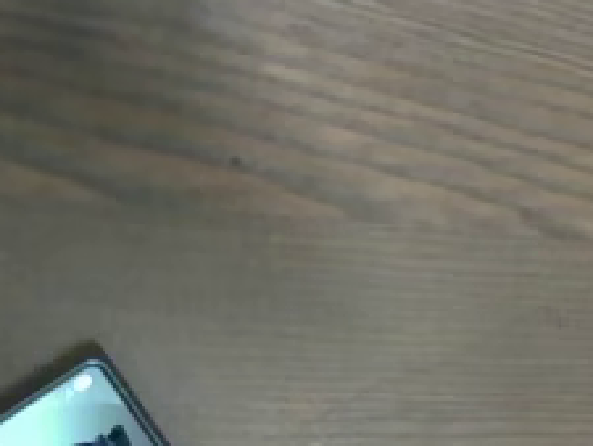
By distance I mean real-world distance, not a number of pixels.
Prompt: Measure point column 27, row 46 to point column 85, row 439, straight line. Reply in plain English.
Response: The straight-line distance between point column 27, row 46 and point column 85, row 439 is 13.4 centimeters.

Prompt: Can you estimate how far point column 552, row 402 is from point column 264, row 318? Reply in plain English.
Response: Taking depth into account, point column 264, row 318 and point column 552, row 402 are 12.2 centimeters apart.

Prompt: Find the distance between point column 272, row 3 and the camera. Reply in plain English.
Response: The z-distance from the camera to point column 272, row 3 is 34.8 centimeters.

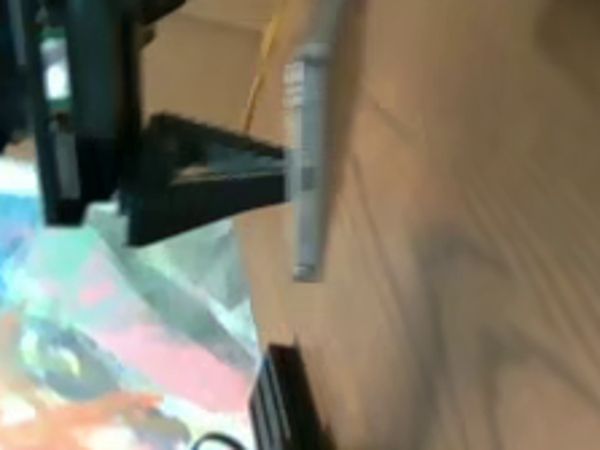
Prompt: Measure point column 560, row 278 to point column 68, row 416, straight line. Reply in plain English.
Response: The straight-line distance between point column 560, row 278 and point column 68, row 416 is 91.4 centimeters.

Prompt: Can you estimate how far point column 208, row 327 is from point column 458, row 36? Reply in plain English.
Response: Taking depth into account, point column 458, row 36 and point column 208, row 327 are 69.5 centimeters apart.

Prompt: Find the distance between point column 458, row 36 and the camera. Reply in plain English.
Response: The z-distance from the camera to point column 458, row 36 is 47.0 centimeters.

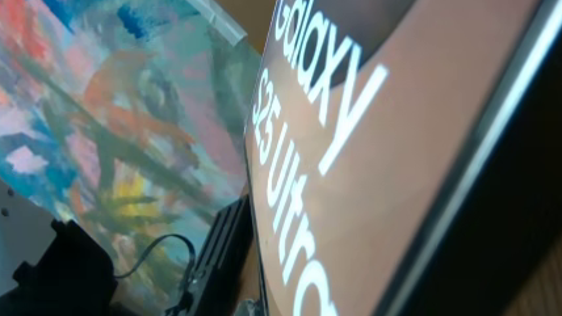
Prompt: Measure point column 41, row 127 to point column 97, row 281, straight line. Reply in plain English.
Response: The straight-line distance between point column 41, row 127 and point column 97, row 281 is 93.2 centimeters.

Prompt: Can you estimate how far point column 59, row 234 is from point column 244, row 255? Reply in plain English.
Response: Taking depth into account, point column 244, row 255 and point column 59, row 234 are 18.4 centimeters apart.

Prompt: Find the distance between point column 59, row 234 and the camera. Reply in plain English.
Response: The z-distance from the camera to point column 59, row 234 is 30.3 centimeters.

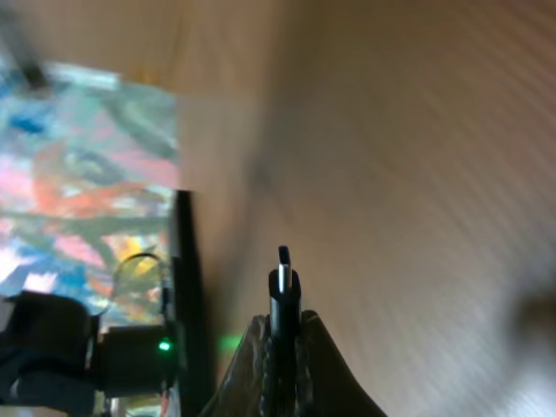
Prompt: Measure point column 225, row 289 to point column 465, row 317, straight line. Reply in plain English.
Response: The straight-line distance between point column 225, row 289 and point column 465, row 317 is 23.2 centimeters.

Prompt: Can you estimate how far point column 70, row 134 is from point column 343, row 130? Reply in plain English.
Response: Taking depth into account, point column 343, row 130 and point column 70, row 134 are 83.1 centimeters apart.

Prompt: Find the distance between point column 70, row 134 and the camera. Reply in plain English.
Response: The z-distance from the camera to point column 70, row 134 is 82.7 centimeters.

